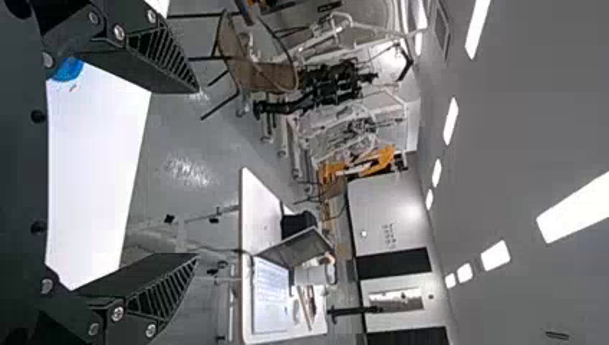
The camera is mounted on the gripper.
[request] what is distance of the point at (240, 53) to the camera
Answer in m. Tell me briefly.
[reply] The camera is 2.10m from the point at (240, 53).
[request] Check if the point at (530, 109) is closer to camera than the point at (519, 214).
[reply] yes
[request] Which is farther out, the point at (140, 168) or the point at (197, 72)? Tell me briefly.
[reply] The point at (197, 72), I'd say.
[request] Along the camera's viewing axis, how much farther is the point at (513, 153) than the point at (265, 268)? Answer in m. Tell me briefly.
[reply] Close to 2.38m.
